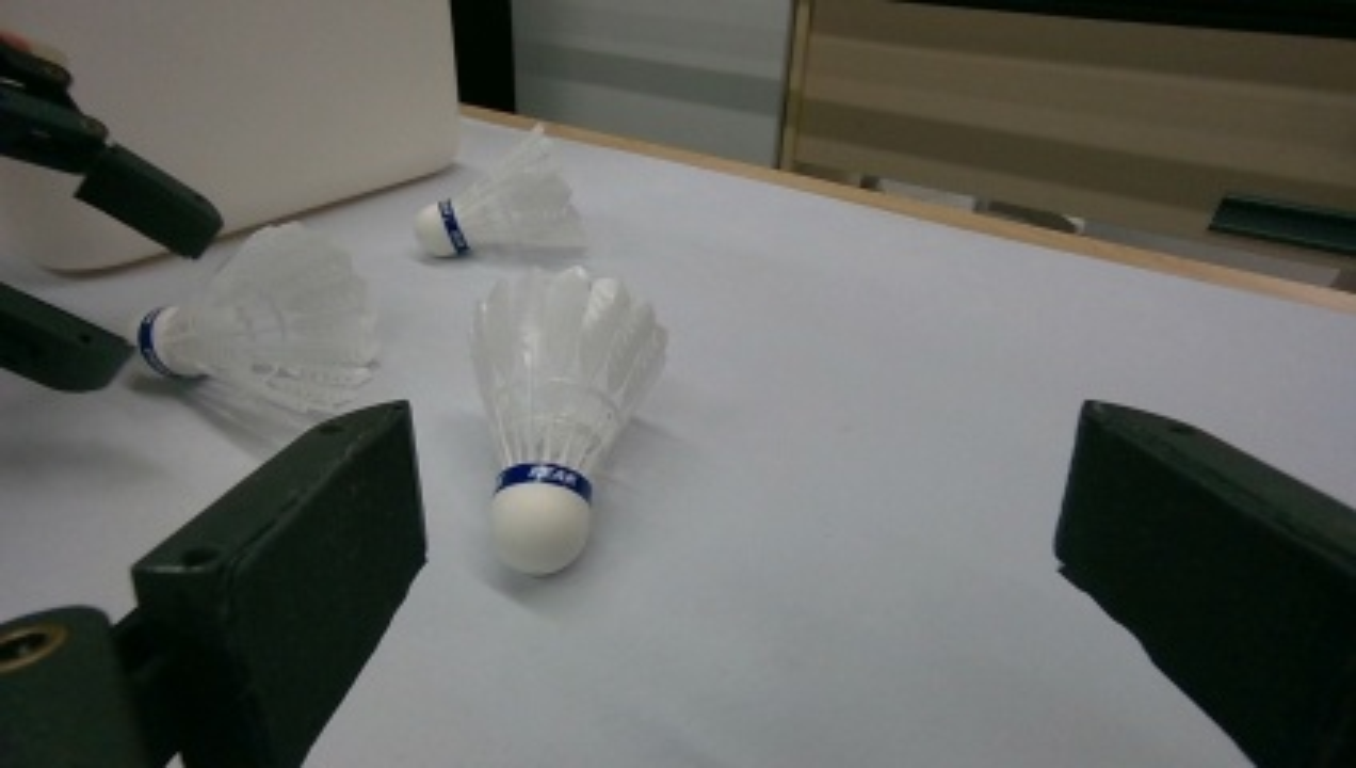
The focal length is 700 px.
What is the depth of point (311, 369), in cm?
23.9
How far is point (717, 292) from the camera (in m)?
0.323
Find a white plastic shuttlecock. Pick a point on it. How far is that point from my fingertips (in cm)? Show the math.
Where the fingertips would meet: pixel (732, 424), depth ~ 11.2 cm
White plastic shuttlecock: pixel (567, 337), depth ~ 19.5 cm
Ahead = object depth - fingertip depth = 19.5 - 11.2 = 8.3 cm
Right of the fingertips ~ -3.9 cm
Down from the fingertips ~ -1.9 cm
Distance = sqrt(ahead**2 + right**2 + down**2) = sqrt(8.3**2 + (-3.9)**2 + (-1.9)**2) = 9.4 cm
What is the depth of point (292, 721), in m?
0.064
